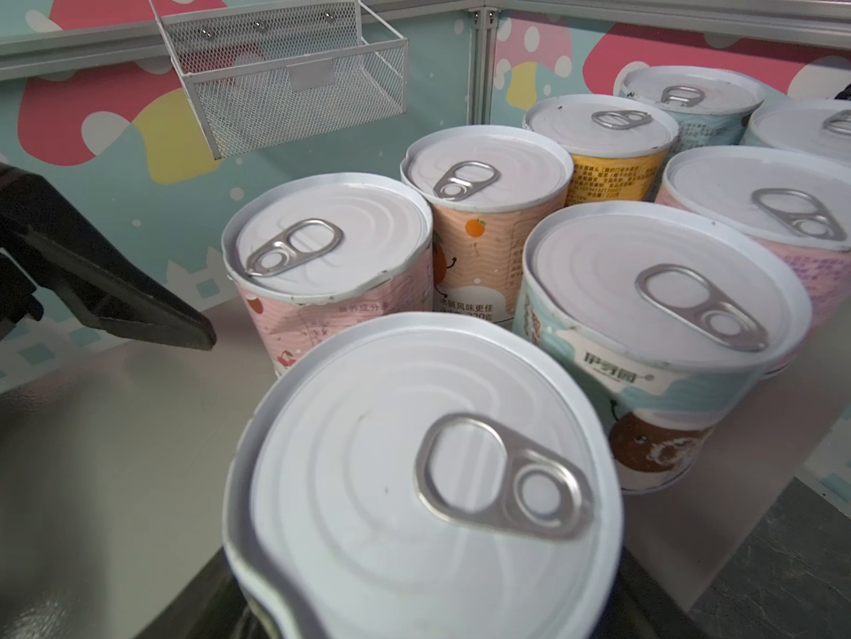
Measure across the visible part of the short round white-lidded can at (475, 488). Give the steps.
True size ≈ 7.3 cm
Endpoints: (226, 488), (618, 488)
Size in the image = 618 - 226 = 392 px
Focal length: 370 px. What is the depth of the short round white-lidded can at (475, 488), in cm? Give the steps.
Depth = focal length * true size / size in the image = 370 * 7.3 / 392 = 6.9 cm
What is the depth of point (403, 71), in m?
0.47
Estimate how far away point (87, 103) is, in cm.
43.7
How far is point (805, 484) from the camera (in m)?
0.46
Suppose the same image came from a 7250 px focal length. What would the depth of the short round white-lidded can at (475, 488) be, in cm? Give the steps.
Depth = focal length * true size / size in the image = 7250 * 7.3 / 392 = 135.0 cm
